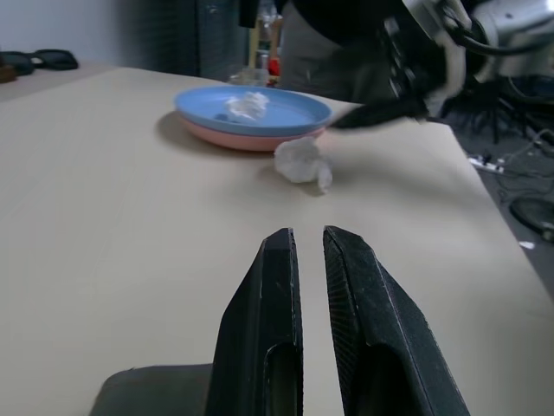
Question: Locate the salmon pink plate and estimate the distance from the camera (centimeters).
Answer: <247, 139>, 36.6 cm

